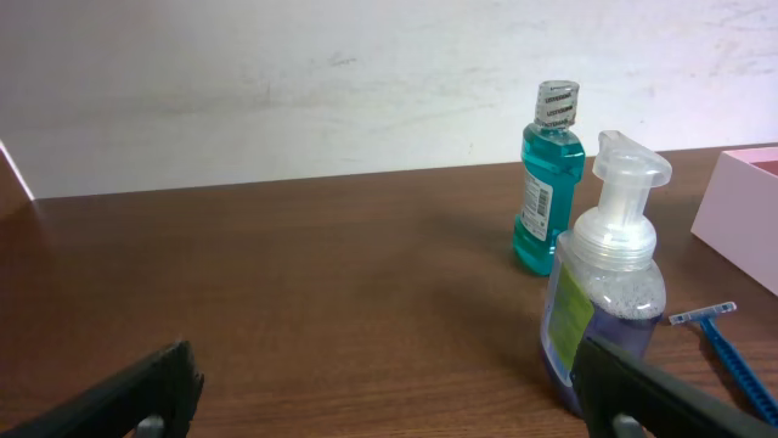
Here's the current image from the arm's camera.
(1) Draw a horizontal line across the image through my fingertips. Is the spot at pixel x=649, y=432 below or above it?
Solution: In the image, the spot at pixel x=649, y=432 is below the fingertips.
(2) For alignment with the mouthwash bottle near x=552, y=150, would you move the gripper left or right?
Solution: Relative to the end effector, the mouthwash bottle near x=552, y=150 falls on the right.
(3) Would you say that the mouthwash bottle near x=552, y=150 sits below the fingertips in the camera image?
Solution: No.
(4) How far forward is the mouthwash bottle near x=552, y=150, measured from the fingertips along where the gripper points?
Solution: The axial distance from the jaws to the mouthwash bottle near x=552, y=150 is 25.3 cm.
